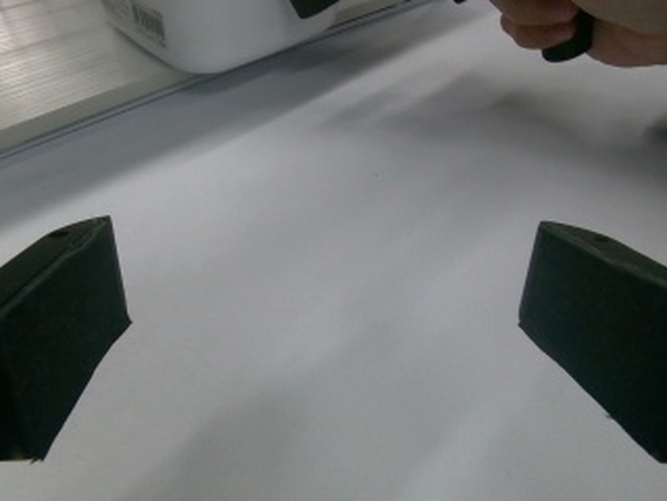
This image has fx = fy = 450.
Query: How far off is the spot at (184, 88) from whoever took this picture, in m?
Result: 0.251 m
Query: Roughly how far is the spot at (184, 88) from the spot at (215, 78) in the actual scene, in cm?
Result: 2.2 cm
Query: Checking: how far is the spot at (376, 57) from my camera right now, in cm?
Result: 30.3 cm
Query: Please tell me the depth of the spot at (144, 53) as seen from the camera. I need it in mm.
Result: 244 mm
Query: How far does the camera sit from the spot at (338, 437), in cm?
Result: 14.2 cm
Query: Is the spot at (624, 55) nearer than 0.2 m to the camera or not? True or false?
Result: False
